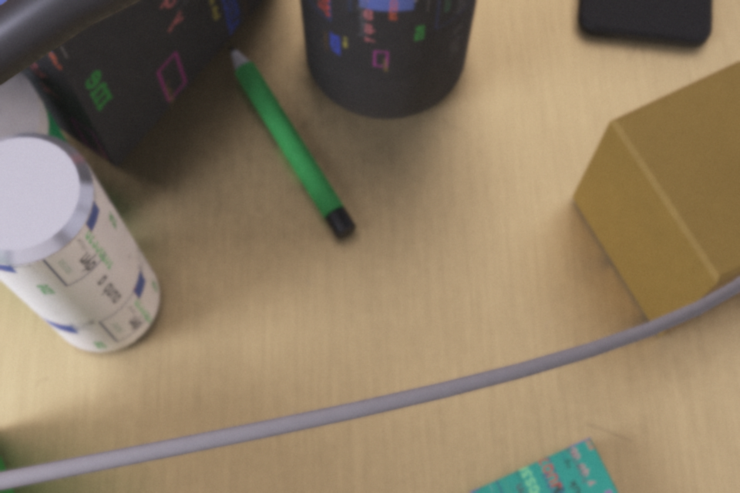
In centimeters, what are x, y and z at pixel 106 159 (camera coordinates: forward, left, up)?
(50.8, 13.6, 4.5)

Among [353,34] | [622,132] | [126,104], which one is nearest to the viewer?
[622,132]

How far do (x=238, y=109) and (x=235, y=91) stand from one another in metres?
0.01

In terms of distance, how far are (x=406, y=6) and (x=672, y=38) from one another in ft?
0.60

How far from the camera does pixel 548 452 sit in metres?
0.46

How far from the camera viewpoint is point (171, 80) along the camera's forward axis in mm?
508

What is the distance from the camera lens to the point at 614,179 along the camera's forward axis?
0.45 m

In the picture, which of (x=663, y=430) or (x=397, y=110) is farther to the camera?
(x=397, y=110)

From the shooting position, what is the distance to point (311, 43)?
0.49 m

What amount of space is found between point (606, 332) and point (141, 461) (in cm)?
30.6

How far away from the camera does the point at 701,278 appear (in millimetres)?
412

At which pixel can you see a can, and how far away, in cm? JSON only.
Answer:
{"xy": [70, 246], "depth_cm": 36.1}

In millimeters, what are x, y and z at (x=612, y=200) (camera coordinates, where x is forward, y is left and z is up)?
(461, -113, 21)

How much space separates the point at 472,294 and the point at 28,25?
13.90 inches

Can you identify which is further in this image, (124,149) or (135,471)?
(124,149)

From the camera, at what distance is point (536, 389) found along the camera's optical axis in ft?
1.55

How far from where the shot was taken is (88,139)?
49.8 centimetres

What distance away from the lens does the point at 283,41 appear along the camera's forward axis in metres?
0.54
